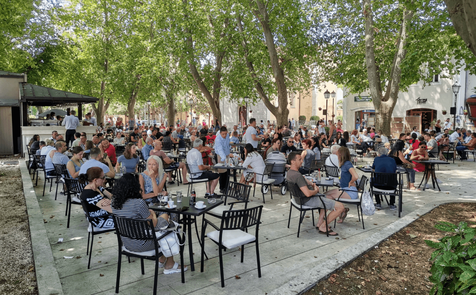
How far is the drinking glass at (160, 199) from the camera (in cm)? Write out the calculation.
Endpoints: (162, 192), (160, 206)
Actual size ≈ 19.2 cm
Size in the image = √((162 - 160)² + (206 - 192)²) = 14 px
Focal length ≈ 350 px
Distance from the camera = focal length · actual size / size in the image = 350 · 19.2 / 14 = 480.0 cm
